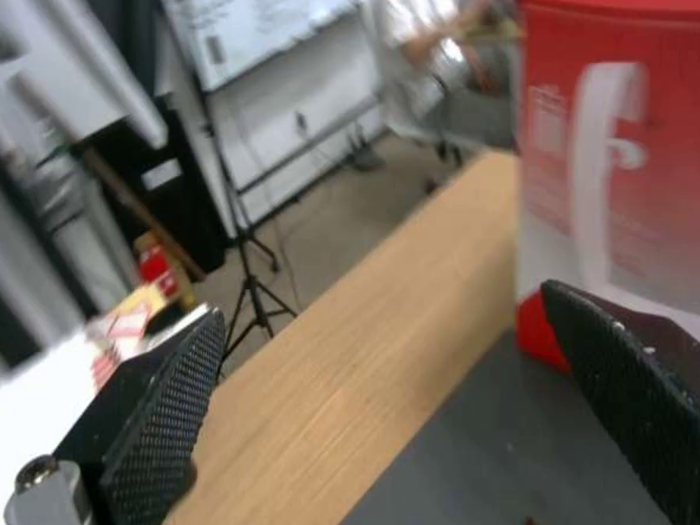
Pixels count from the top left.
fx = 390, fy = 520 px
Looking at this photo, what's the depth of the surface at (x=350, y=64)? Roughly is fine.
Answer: That's 2713 mm.
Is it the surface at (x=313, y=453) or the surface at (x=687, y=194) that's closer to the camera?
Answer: Closer: the surface at (x=687, y=194)
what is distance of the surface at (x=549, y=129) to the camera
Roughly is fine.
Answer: About 344 mm.
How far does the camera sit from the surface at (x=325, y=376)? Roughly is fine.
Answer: Roughly 488 mm from the viewpoint.
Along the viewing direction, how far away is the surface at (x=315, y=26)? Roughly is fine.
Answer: Roughly 2432 mm.
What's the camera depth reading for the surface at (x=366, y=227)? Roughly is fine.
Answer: I'd say 2241 mm.
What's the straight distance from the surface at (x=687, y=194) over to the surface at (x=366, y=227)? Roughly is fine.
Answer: My estimate is 1985 mm.
